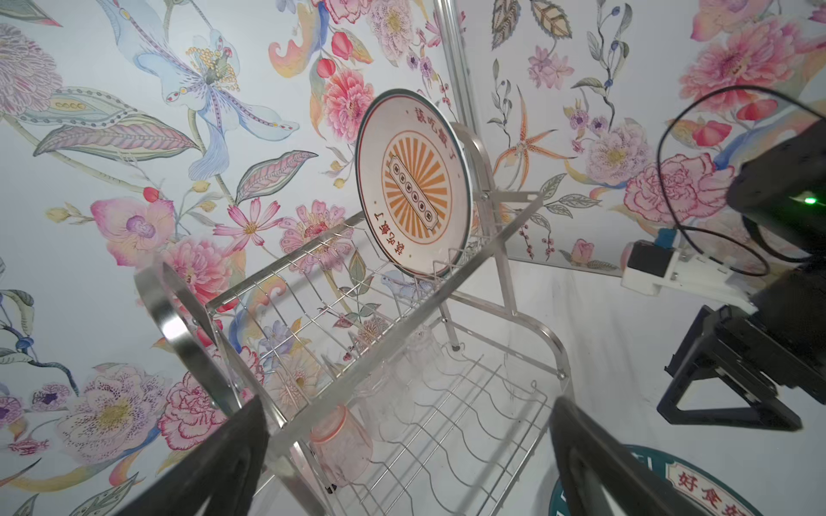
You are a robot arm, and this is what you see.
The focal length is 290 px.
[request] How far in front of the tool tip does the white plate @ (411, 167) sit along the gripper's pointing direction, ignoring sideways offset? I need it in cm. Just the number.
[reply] 27.9
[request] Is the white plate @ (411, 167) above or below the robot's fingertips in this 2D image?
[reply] above
